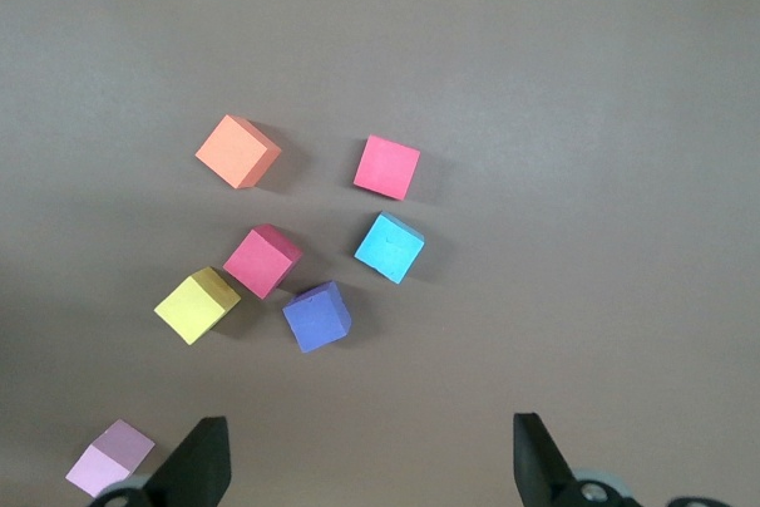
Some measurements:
Before approaching the orange block located at column 238, row 151, how far must I move horizontally and vertically to be lined up? (in cm) No need to be exact.
17 cm left, 12 cm up
From the wrist camera, does the pink block located at column 266, row 255 show up left or right of the gripper?
left
How much approach distance remains between the fingertips and the orange block located at column 238, row 151? (in cm) No need to be exact.
about 39 cm
Measure the gap from the fingertips to the light blue block located at column 391, row 245. (in cm) No need to be exact.
about 40 cm
Along the gripper's pointing direction, would the pink block located at column 266, row 255 lie beyond a 27 cm advance?
yes
